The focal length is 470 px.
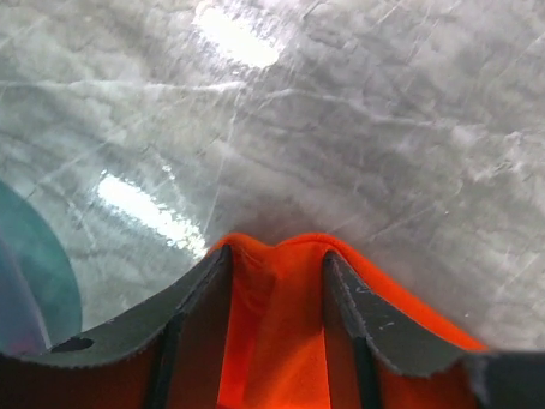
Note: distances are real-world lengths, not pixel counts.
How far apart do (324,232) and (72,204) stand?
0.086m

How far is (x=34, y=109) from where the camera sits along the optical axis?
0.155 meters

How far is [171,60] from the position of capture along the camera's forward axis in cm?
14.8

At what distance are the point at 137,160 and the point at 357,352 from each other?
4.28 inches

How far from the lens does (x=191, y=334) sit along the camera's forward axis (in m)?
0.095

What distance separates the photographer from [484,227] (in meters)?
0.155

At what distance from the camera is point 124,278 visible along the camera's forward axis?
0.548 feet

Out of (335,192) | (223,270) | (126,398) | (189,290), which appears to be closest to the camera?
(126,398)

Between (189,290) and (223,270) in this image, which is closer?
(189,290)

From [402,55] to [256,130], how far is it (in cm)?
5.1

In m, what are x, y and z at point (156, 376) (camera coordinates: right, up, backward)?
(-0.018, -0.027, -0.075)

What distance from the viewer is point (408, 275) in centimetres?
16.0

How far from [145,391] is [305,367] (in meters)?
0.106

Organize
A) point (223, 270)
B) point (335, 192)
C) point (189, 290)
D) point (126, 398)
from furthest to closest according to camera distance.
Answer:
point (335, 192) > point (223, 270) > point (189, 290) > point (126, 398)

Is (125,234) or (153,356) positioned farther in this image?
(125,234)

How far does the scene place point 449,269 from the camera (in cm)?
15.9

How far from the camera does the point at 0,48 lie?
0.151m

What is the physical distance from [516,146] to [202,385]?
0.392 feet

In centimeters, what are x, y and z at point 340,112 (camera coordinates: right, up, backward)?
(2.2, 2.9, -14.9)

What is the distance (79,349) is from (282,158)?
0.312 feet

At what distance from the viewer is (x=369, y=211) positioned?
156 mm

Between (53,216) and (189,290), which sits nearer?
(189,290)

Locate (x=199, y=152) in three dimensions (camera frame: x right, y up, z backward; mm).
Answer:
(-24, 17, -155)
